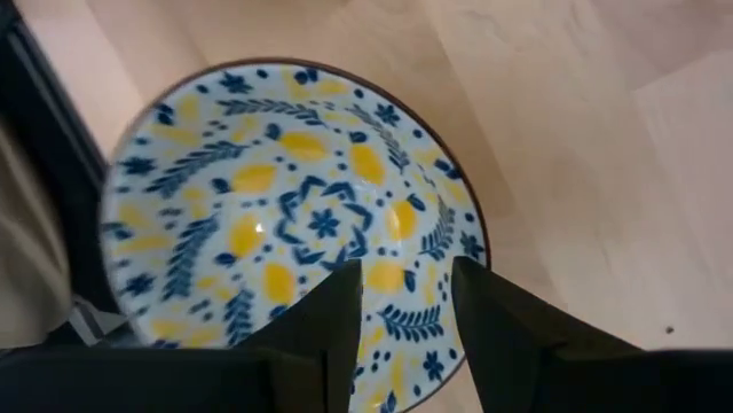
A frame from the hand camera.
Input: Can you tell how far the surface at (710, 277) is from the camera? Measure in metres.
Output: 0.128 m.
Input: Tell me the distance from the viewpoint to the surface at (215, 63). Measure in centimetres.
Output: 17.3 cm.
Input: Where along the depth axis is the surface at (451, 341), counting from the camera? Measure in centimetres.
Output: 12.2 cm.
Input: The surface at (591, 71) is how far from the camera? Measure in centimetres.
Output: 12.4 cm.
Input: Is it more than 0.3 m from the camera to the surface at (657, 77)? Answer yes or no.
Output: No.
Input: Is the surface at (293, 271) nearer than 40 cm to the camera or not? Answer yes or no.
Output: Yes.
